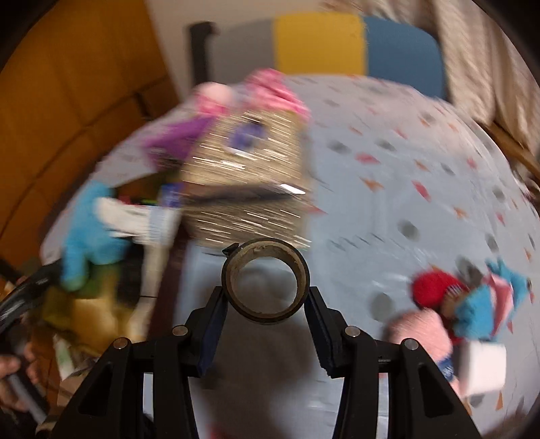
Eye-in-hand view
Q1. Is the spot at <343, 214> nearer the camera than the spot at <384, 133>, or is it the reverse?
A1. The spot at <343, 214>

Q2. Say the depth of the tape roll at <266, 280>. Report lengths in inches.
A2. 8.4 inches

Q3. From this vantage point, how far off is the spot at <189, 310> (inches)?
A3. 8.0 inches

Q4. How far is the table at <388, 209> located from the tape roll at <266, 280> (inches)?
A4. 7.5 inches

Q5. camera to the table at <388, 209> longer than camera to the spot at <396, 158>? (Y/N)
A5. N

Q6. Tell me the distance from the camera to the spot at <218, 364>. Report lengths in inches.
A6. 6.5 inches

